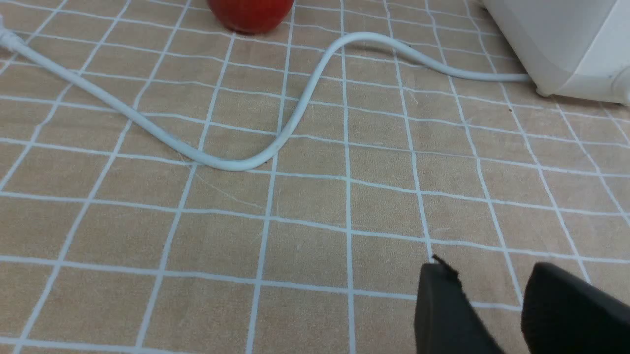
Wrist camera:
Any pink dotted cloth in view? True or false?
False.
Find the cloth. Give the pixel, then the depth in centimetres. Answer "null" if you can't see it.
(304, 245), 24 cm
